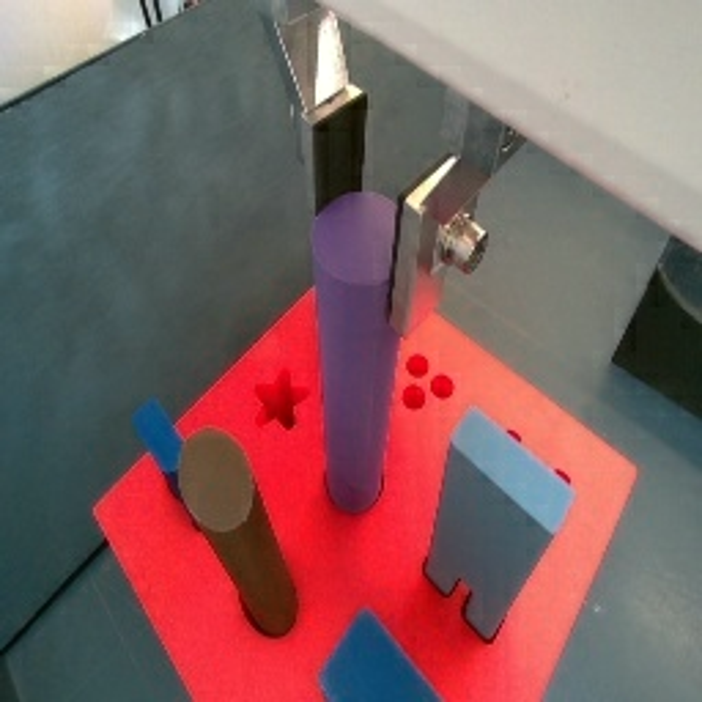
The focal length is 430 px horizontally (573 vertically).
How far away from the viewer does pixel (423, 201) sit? 108 mm
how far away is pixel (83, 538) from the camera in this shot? 287 mm
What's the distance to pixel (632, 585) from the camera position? 264 mm
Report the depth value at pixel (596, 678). 242 mm
